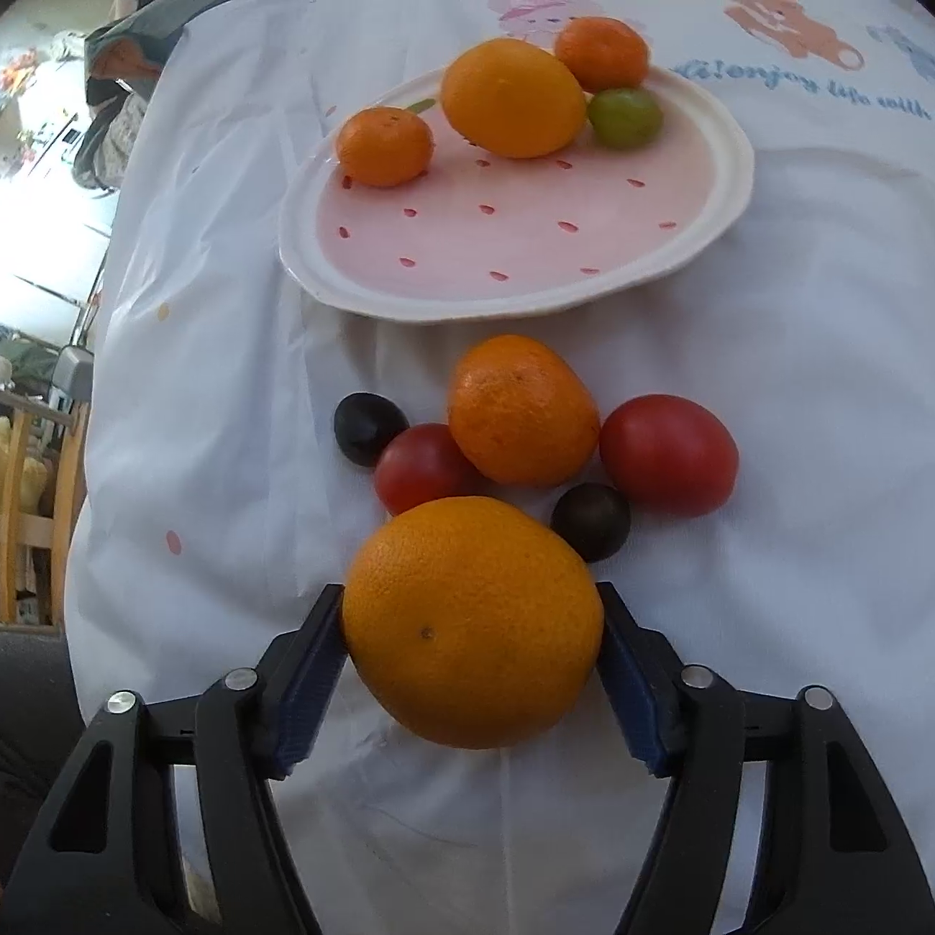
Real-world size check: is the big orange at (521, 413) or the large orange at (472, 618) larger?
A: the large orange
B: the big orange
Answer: A
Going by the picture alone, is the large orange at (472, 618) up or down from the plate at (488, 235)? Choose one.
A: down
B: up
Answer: A
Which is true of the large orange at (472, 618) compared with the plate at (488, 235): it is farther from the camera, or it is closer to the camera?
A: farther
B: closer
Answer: B
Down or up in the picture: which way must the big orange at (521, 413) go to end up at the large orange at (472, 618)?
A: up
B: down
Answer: B
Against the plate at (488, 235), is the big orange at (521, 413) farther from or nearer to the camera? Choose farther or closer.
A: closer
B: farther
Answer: A
